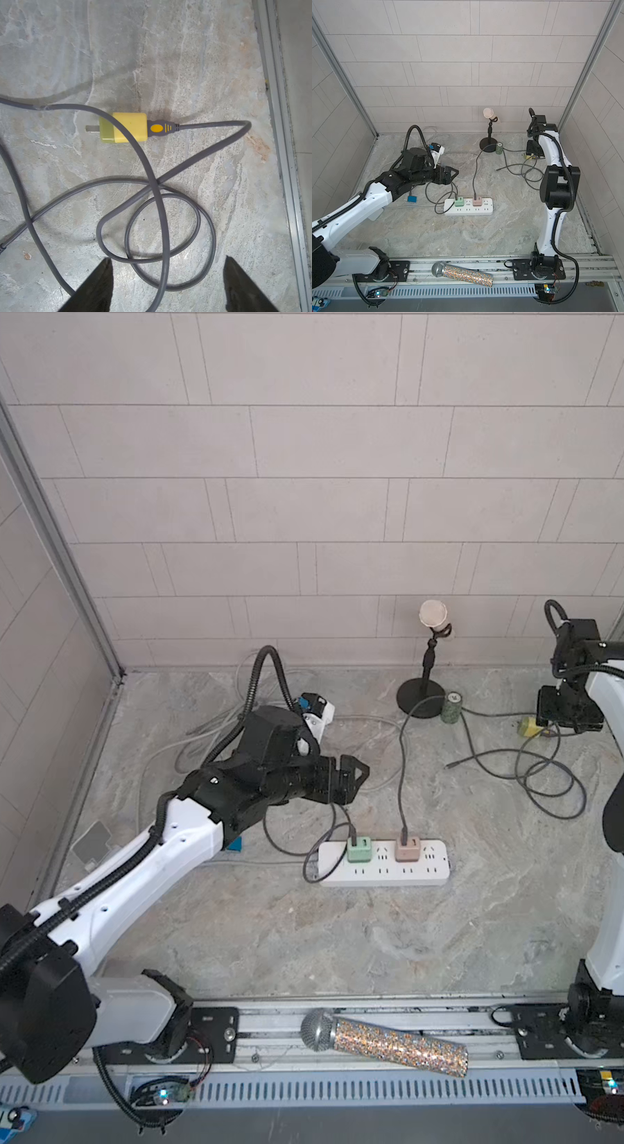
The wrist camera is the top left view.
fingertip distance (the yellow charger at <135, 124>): 12.2 cm.
